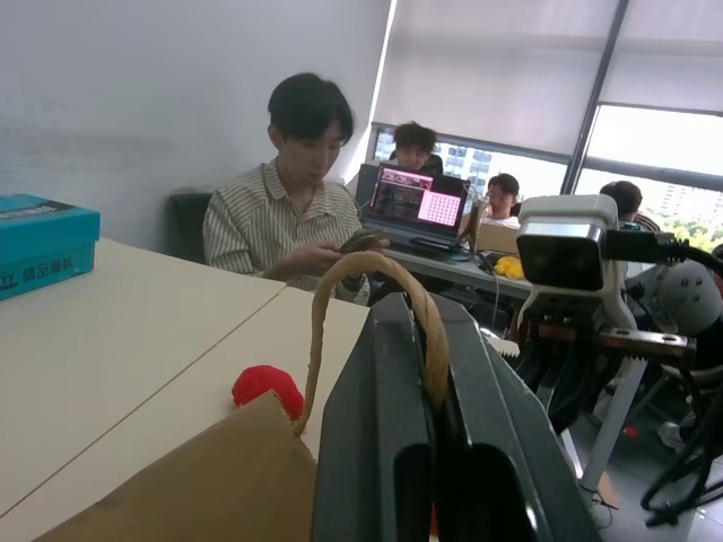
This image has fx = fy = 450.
Q1. Which is at a greater distance from the camera, the spot at pixel [345, 219] or the spot at pixel [423, 213]? Answer in a sentence.
A1. Between the spot at pixel [345, 219] and the spot at pixel [423, 213], the object deeper in the scene is the spot at pixel [423, 213].

Q2. what's the real distance the spot at pixel [157, 403] to the spot at pixel [519, 394]
Answer in millimetres. Answer in a sentence.
A2. From the spot at pixel [157, 403] to the spot at pixel [519, 394] it is 440 millimeters.

Q3. Guess how far the spot at pixel [519, 394] is from the lens. Answer in millimetres. Answer in a sentence.
A3. The spot at pixel [519, 394] has a depth from the camera of 63 millimeters.

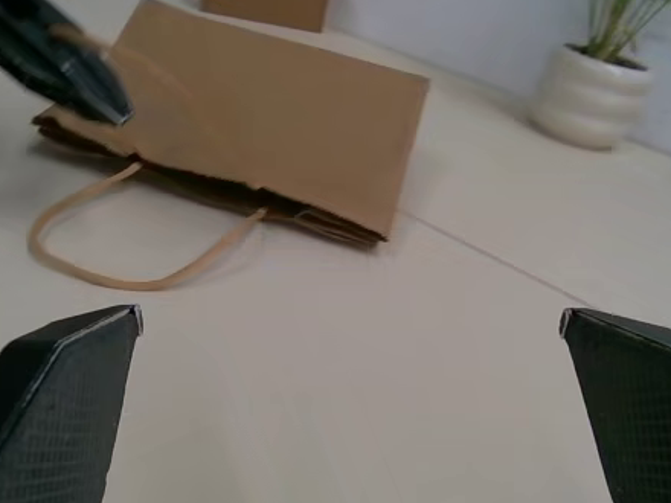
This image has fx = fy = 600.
Q4. Which is at a greater distance from the camera, the spot at pixel [618, 384] or the spot at pixel [238, 183]? Answer in a sentence.
A4. Between the spot at pixel [618, 384] and the spot at pixel [238, 183], the object deeper in the scene is the spot at pixel [238, 183].

Q5. what's the real distance the spot at pixel [238, 183] to the spot at pixel [618, 384]
Answer in millimetres. Answer in a sentence.
A5. From the spot at pixel [238, 183] to the spot at pixel [618, 384] it is 279 millimeters.

Q6. Guess how far the spot at pixel [583, 366] is from the lens. Answer in millimetres. Answer in a sentence.
A6. The spot at pixel [583, 366] has a depth from the camera of 98 millimeters.

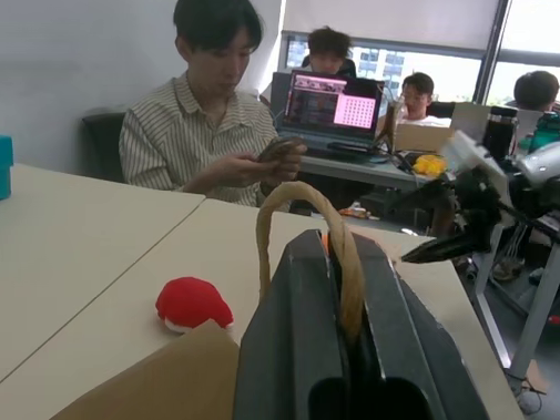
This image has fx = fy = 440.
Q7. Which is at a greater distance from the camera, the spot at pixel [365, 337] or the spot at pixel [318, 91]? Answer in a sentence.
A7. Between the spot at pixel [365, 337] and the spot at pixel [318, 91], the object deeper in the scene is the spot at pixel [318, 91].

Q8. what's the real distance the spot at pixel [318, 91] to the spot at pixel [256, 37]
Answer in millimetres. Answer in a sentence.
A8. From the spot at pixel [318, 91] to the spot at pixel [256, 37] it is 398 millimeters.

Q9. Guess how far the spot at pixel [234, 26] is from the lens. Answer in millimetres. Answer in a sentence.
A9. The spot at pixel [234, 26] has a depth from the camera of 892 millimeters.

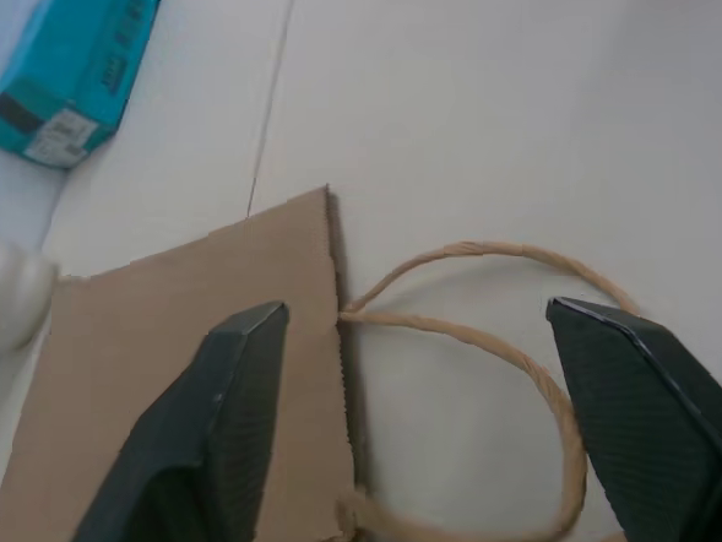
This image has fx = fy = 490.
Q10. Which is at a greater distance from the camera, the spot at pixel [402, 367] or the spot at pixel [14, 77]? Answer in a sentence.
A10. Between the spot at pixel [402, 367] and the spot at pixel [14, 77], the object deeper in the scene is the spot at pixel [14, 77].

Q11. what's the real distance the spot at pixel [387, 293] to the spot at pixel [379, 471]
Answer in millimetres. Answer in a sentence.
A11. From the spot at pixel [387, 293] to the spot at pixel [379, 471] it is 56 millimeters.

Q12. Guess how far the spot at pixel [119, 39] is from the lens. Answer in millimetres. Answer in a sentence.
A12. The spot at pixel [119, 39] has a depth from the camera of 486 millimeters.

